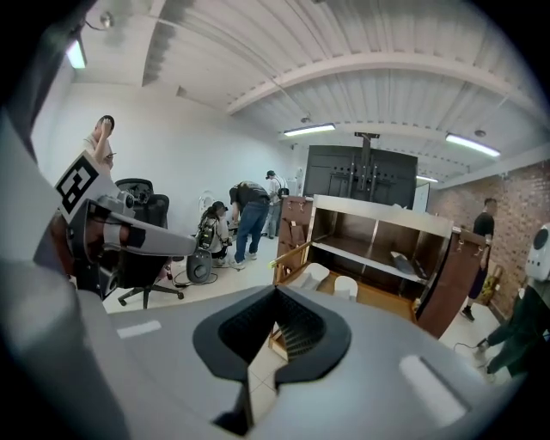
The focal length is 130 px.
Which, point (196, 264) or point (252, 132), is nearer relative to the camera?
point (196, 264)

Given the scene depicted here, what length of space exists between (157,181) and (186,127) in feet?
3.87

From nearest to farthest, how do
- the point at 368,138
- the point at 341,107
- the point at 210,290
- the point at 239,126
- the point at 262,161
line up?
the point at 368,138 < the point at 210,290 < the point at 341,107 < the point at 239,126 < the point at 262,161

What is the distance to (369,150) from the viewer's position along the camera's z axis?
1041 millimetres

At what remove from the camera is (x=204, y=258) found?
1495 mm

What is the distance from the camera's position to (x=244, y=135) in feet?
9.56

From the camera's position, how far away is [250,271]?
1.82 meters

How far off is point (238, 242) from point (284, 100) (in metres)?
2.98

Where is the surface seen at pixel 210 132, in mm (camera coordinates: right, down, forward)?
(-1400, -1899, 2289)

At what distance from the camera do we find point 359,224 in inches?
39.14

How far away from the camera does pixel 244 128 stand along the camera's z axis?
2.87m

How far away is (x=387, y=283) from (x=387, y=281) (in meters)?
0.02

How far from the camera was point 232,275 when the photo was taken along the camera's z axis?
168.1 cm

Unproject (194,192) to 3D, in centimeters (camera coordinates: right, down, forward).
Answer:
(-163.0, -57.8, 234.0)

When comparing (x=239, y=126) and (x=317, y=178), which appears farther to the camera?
(x=239, y=126)

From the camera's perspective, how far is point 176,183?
2.04m

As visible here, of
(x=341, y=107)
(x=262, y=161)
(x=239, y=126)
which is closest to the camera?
(x=341, y=107)

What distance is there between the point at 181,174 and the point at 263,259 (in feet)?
7.26

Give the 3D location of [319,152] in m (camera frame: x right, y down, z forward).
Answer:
(0.520, -0.828, 1.408)

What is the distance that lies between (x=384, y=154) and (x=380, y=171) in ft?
0.74

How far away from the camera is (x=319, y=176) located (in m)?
1.44

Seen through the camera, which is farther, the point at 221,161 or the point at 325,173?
the point at 221,161

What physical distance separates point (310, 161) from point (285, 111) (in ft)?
7.16
